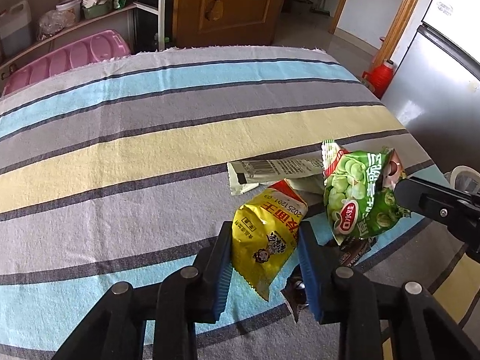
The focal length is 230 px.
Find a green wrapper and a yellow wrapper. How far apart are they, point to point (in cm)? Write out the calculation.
Green wrapper: at (360, 180), depth ≈ 12.5 cm
Yellow wrapper: at (265, 224), depth ≈ 10.8 cm
Offset in the image plane ≈ 5.7 cm
Depth offset = 12.5 - 10.8 = 1.7 cm
Total distance = sqrt(offset in the image plane^2 + depth offset^2) = sqrt(5.7^2 + 1.7^2) = 5.9 cm
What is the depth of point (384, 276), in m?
0.134
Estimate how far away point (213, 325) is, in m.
0.099
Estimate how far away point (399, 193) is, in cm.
12.6
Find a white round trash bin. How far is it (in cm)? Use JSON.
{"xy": [465, 180], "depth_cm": 33.8}
